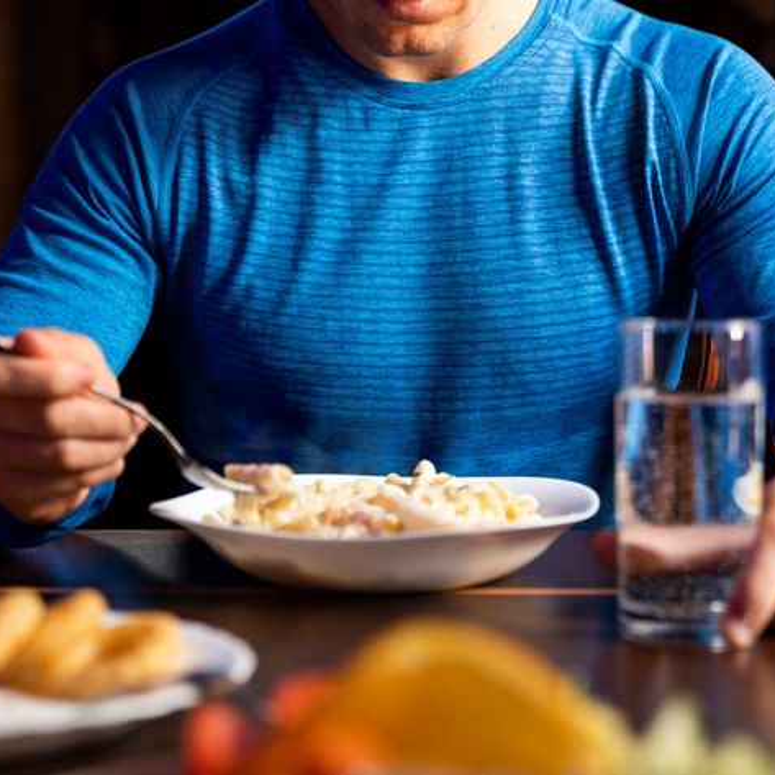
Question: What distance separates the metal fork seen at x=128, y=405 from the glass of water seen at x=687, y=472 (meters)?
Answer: Approximately 0.32 m.

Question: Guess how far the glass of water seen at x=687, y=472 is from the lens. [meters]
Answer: Maybe 1.17 m.

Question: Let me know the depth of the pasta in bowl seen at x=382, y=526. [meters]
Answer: About 1.30 m from the camera.

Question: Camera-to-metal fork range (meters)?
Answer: 1.33 m from the camera.

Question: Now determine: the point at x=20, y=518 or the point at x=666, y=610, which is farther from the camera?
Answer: My answer is the point at x=20, y=518.

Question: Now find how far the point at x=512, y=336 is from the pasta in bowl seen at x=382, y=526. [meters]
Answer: That's roughly 0.48 m.

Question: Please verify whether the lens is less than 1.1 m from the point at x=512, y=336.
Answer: No

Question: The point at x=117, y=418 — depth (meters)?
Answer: It's about 1.33 m away.

